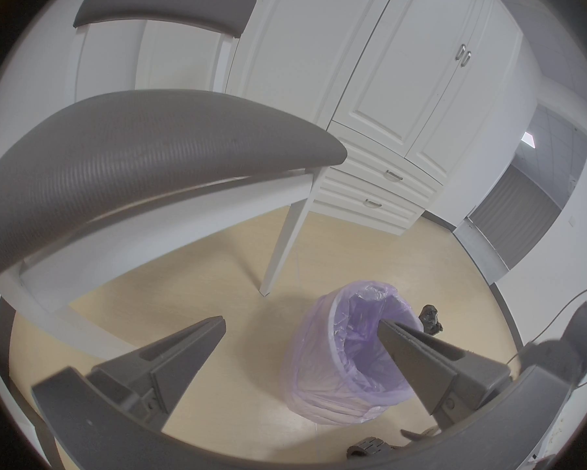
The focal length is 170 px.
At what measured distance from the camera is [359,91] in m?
0.480

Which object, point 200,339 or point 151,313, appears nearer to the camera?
point 200,339

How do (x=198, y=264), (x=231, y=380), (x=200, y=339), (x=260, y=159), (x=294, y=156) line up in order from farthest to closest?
1. (x=198, y=264)
2. (x=231, y=380)
3. (x=294, y=156)
4. (x=260, y=159)
5. (x=200, y=339)

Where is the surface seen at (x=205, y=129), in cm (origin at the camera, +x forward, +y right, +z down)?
(8.5, -5.3, -6.3)

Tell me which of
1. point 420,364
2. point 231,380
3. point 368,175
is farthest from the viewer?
point 368,175

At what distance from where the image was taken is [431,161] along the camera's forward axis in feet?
2.180

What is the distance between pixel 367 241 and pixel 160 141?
944 mm

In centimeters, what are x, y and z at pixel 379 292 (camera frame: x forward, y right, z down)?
(32.2, 18.3, 12.2)

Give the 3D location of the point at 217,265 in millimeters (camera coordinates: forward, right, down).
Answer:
(498, -239, 96)

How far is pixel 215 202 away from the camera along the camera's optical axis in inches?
4.96

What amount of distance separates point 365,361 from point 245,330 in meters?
0.303

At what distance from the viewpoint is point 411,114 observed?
521 millimetres

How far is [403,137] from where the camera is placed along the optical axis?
596mm

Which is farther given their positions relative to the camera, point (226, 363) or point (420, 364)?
point (226, 363)

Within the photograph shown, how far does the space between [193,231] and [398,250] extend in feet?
3.565

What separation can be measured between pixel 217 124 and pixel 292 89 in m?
0.580

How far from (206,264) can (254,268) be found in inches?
5.97

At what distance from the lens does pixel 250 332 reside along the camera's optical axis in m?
0.393

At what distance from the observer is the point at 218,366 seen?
308mm

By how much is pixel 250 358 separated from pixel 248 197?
391 mm

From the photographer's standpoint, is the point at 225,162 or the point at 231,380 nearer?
the point at 225,162

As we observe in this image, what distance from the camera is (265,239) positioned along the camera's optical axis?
0.645 meters

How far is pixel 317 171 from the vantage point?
22.9 centimetres
